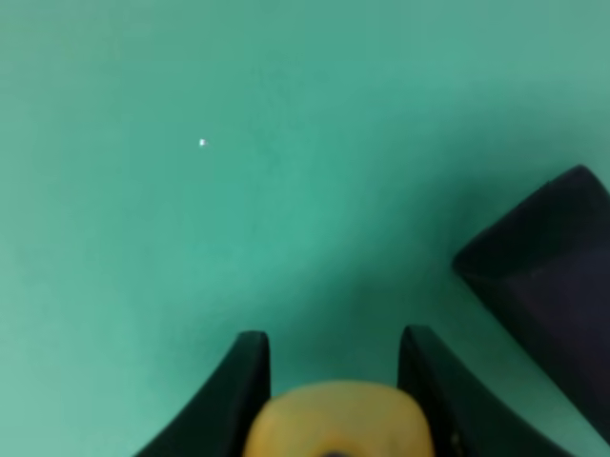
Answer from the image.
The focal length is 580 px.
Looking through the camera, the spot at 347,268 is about 24.4 cm away.
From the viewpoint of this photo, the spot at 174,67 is 22.3 cm away.
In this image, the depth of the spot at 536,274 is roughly 22.4 cm.
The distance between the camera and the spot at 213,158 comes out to 22.8 cm.
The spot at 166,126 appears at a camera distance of 22.4 cm.
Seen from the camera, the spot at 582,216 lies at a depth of 24.2 cm.
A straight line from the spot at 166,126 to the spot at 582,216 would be 17.3 cm long.
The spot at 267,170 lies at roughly 23.3 cm from the camera.
